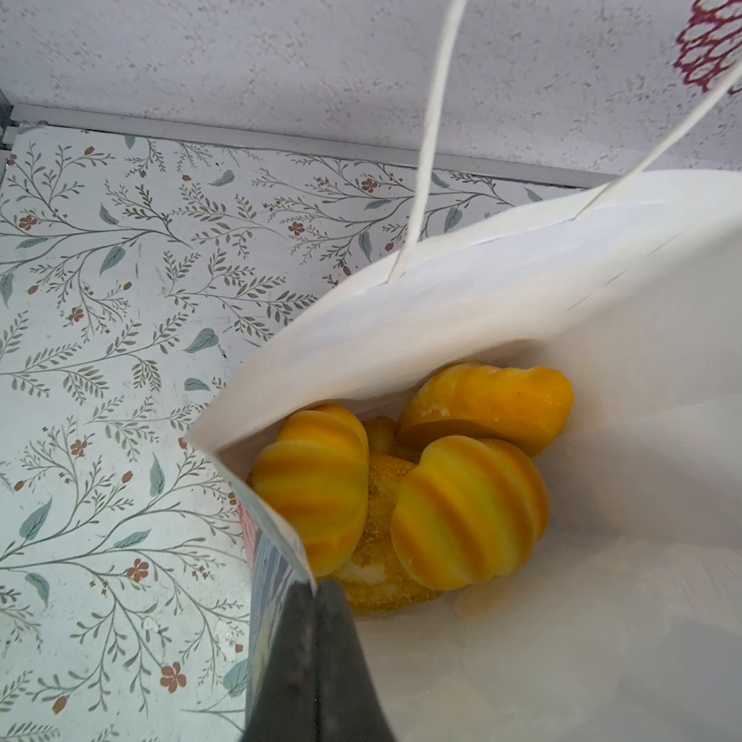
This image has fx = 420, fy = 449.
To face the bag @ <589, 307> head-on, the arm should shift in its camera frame up.
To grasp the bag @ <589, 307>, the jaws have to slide right.
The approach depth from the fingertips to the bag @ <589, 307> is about 0.121m.
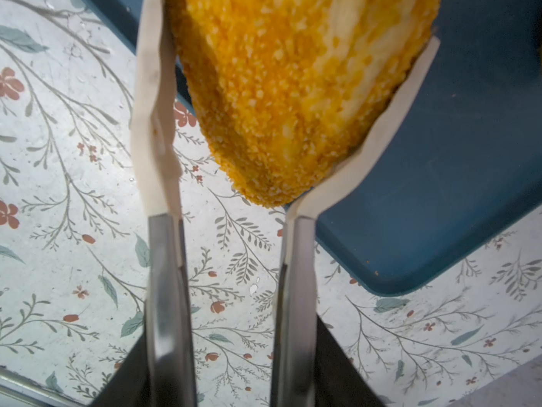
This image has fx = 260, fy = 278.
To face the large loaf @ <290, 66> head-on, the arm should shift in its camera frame up.
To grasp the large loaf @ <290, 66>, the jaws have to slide right.
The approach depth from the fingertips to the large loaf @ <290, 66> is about 0.015m.
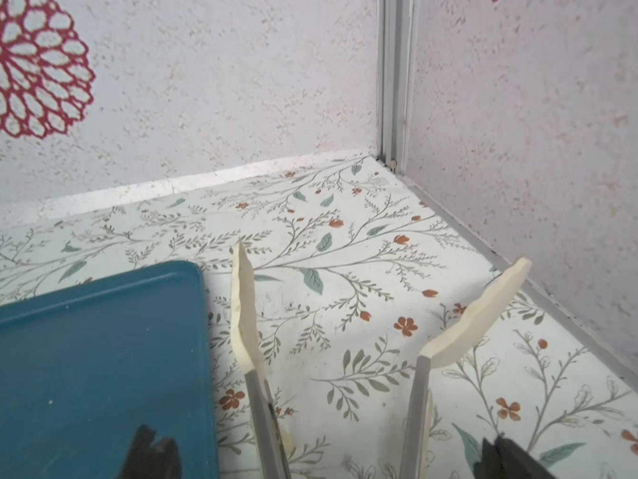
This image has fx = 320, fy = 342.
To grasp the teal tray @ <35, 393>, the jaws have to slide left.
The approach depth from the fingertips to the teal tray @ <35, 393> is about 0.091m.
